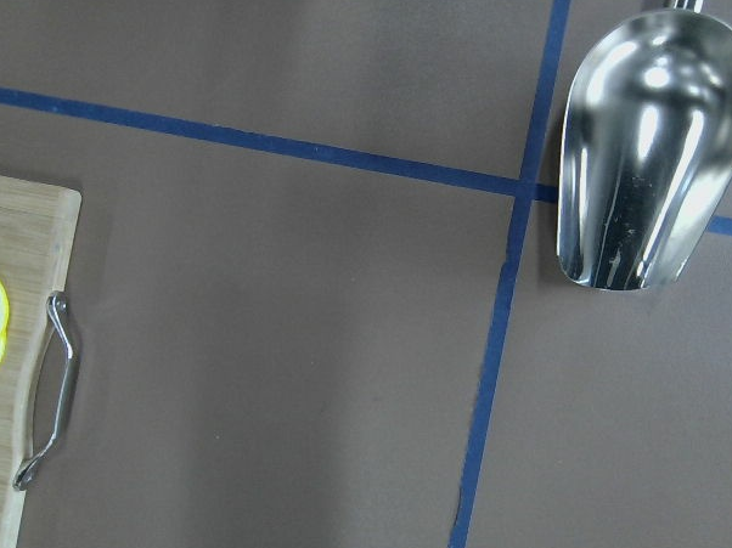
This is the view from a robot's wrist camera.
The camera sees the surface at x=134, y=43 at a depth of 342mm.
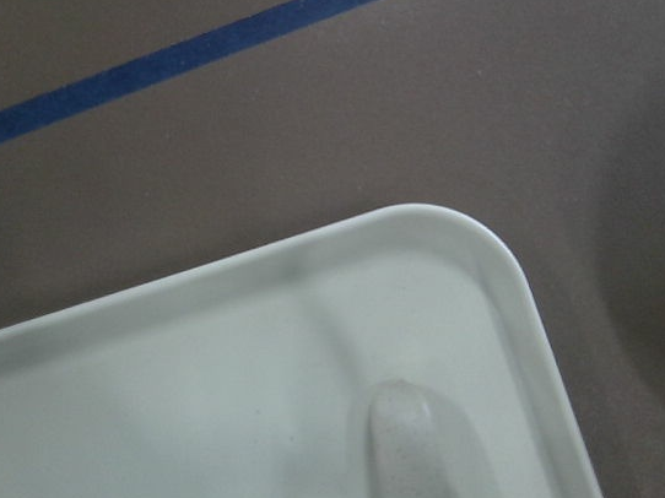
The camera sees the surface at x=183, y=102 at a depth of 181mm.
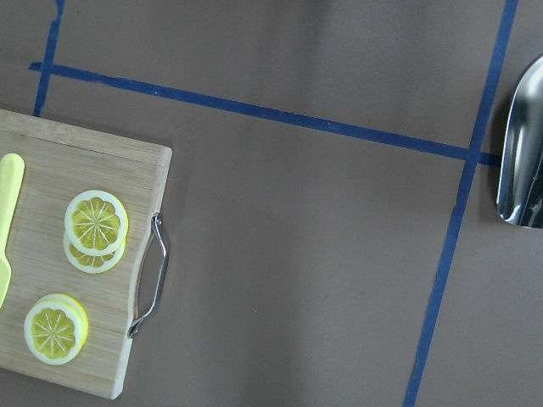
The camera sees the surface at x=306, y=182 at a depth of 355mm.
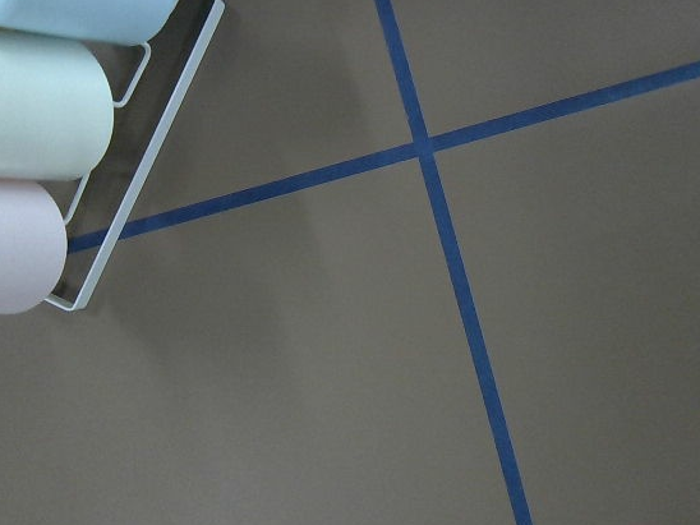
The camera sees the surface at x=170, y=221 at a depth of 395mm.
